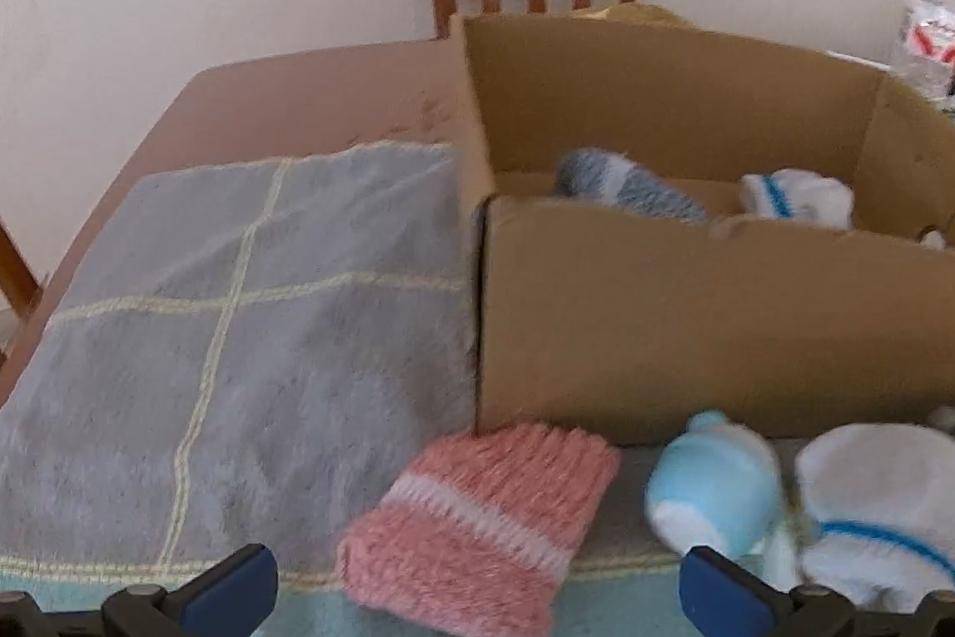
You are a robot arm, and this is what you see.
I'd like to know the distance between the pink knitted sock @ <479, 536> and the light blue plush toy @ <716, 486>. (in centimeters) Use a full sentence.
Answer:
The 3D distance between the pink knitted sock @ <479, 536> and the light blue plush toy @ <716, 486> comes to 7 centimeters.
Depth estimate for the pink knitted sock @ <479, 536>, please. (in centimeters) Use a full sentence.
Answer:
The distance between the lens and the pink knitted sock @ <479, 536> is 18 centimeters.
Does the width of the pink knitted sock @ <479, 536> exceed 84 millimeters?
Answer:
nope
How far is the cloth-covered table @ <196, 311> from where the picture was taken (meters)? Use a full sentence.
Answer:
The cloth-covered table @ <196, 311> appears at a camera distance of 0.28 meters.
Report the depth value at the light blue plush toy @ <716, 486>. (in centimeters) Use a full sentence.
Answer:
The camera sees the light blue plush toy @ <716, 486> at a depth of 18 centimeters.
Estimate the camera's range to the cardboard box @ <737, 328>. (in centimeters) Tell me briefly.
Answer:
The depth of the cardboard box @ <737, 328> is 18 centimeters.
